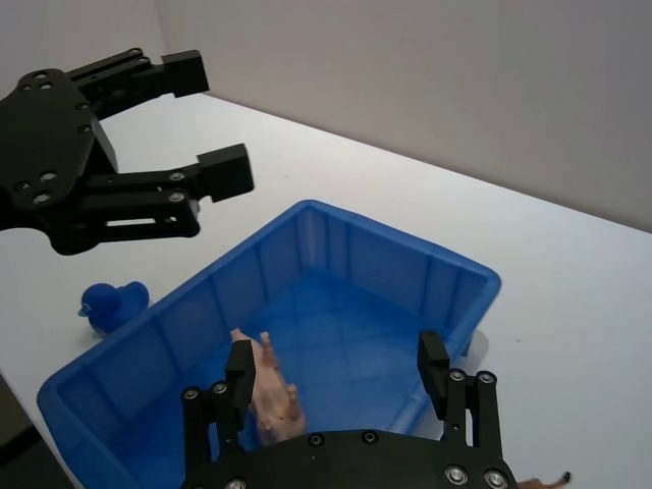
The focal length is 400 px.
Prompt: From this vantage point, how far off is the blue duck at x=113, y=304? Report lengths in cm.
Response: Relative to the camera, the blue duck at x=113, y=304 sits at a depth of 32 cm.

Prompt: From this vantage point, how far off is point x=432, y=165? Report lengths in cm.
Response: Relative to the camera, point x=432, y=165 sits at a depth of 53 cm.

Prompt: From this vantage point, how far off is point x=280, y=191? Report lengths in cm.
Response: Relative to the camera, point x=280, y=191 sits at a depth of 50 cm.

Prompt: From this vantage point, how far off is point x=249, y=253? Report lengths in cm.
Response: Relative to the camera, point x=249, y=253 sits at a depth of 31 cm.

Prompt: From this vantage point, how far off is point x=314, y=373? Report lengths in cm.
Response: Relative to the camera, point x=314, y=373 sits at a depth of 30 cm.

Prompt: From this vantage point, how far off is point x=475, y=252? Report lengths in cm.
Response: Relative to the camera, point x=475, y=252 sits at a depth of 40 cm.

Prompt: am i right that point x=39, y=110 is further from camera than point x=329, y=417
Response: no

